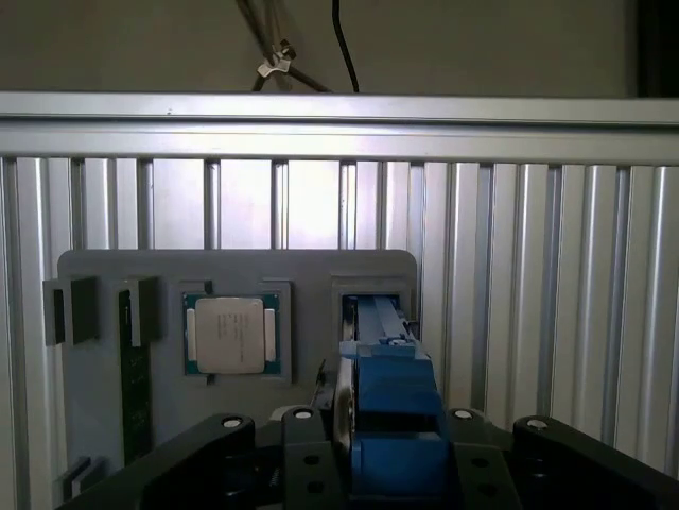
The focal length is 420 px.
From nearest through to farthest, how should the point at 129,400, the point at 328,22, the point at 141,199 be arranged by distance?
the point at 129,400 < the point at 141,199 < the point at 328,22

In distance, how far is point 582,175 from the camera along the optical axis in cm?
24.0

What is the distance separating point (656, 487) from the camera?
0.253 ft

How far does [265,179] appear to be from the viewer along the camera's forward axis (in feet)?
0.79

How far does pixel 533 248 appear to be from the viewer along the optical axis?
0.24 m

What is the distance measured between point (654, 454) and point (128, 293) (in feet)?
1.04

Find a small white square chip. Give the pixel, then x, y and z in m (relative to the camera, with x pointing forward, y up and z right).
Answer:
(228, 334), at (0.223, -0.041, -0.061)

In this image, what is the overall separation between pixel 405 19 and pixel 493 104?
91.7 centimetres

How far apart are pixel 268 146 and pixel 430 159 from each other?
0.09m

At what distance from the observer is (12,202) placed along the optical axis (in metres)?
0.24

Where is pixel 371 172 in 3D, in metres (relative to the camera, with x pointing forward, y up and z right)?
(0.241, 0.049, 0.018)

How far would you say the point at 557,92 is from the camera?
1.02 metres

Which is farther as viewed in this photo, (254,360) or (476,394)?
(476,394)

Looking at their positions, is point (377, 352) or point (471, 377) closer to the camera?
point (377, 352)

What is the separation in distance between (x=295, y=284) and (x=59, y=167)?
0.15 meters

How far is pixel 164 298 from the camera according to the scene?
0.23 m

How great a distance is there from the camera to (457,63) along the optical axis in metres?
1.01

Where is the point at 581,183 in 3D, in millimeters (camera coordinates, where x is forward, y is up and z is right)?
(241, 43, 140)
